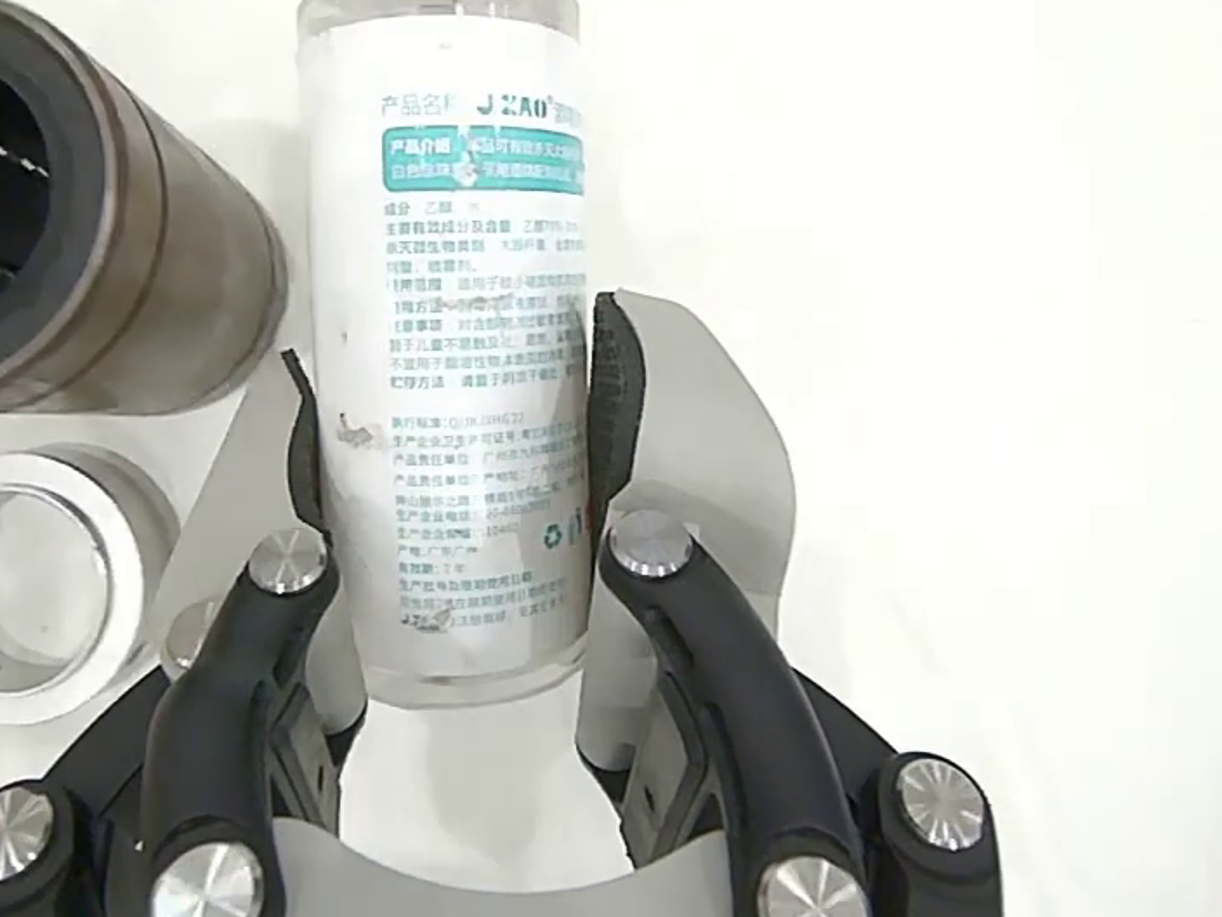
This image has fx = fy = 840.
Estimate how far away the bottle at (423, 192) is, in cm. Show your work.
True size ≈ 3.3 cm
Edges: (310, 197), (584, 185)
Size in the image = √((584 − 310)² + (197 − 185)²) = 274 px
Distance = focal length × true size / size in the image = 840 × 3.3 / 274 = 10.1 cm
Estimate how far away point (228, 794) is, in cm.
6.1
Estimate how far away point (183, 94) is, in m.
0.17
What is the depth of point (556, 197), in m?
0.10
